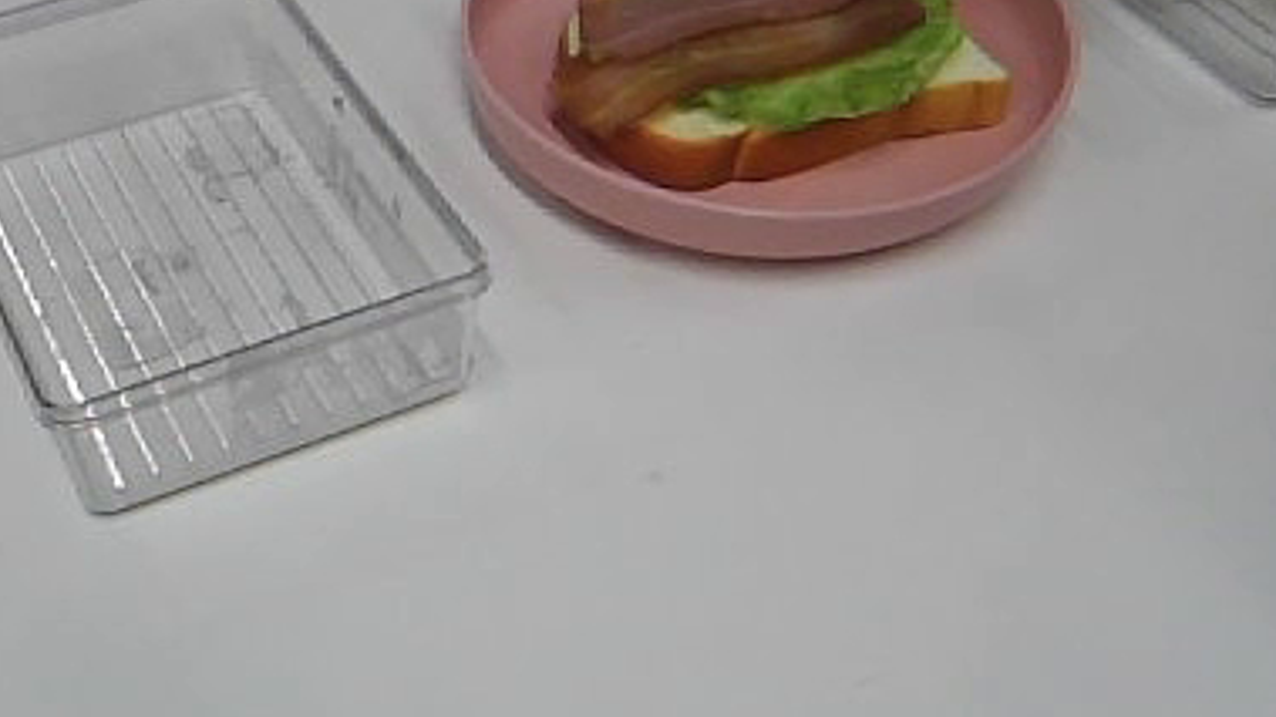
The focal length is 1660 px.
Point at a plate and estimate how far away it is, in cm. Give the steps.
Location: (903, 190)
Edge pixels: (466, 60), (1075, 60)
Span in the image = 1075 − 466 = 609 px
Real span ≈ 20.4 cm
Depth = focal length × real span ÷ span in the image = 1660 × 20.4 ÷ 609 = 55.6 cm
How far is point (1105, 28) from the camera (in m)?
0.62
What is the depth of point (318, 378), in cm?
47.5
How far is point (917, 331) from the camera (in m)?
0.52
